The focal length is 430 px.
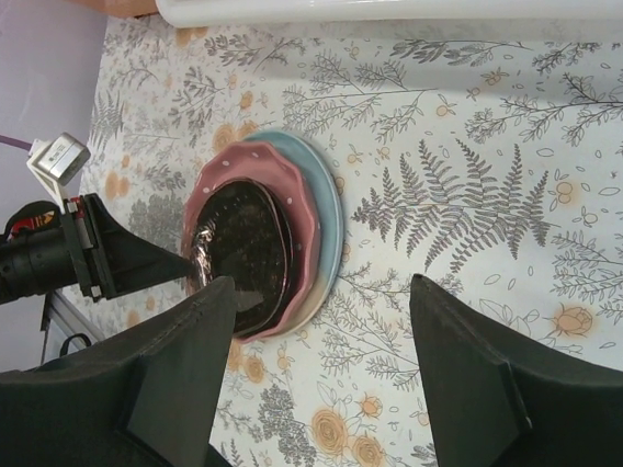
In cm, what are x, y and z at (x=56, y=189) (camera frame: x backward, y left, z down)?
(-39.7, 23.2, -4.1)

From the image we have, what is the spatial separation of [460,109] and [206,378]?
0.277 m

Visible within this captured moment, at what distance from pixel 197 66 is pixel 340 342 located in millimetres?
382

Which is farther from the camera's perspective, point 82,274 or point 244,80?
point 244,80

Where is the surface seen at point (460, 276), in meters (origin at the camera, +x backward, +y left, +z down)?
(-0.311, -0.109, 0.032)

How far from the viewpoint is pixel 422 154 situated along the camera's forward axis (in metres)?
0.334

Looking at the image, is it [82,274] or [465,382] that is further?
[82,274]

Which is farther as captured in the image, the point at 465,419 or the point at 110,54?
the point at 110,54

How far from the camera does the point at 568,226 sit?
26.6cm

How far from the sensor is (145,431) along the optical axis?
0.256ft

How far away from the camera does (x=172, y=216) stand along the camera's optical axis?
1.842ft

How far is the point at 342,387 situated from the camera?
1.232 ft

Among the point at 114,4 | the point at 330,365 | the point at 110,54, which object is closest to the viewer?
the point at 330,365

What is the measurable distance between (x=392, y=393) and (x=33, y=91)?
720 mm

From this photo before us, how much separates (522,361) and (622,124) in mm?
245

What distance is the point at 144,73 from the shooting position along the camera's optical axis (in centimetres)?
62.6

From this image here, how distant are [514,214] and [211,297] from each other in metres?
0.237

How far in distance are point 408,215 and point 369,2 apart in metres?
0.166

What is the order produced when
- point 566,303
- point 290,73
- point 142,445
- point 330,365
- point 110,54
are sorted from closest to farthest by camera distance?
point 142,445, point 566,303, point 330,365, point 290,73, point 110,54

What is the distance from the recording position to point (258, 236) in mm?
398

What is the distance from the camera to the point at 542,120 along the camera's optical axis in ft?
0.912

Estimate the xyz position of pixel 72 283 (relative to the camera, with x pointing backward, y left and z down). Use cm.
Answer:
(-41.4, 22.6, 4.7)

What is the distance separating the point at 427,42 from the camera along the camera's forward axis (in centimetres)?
33.4
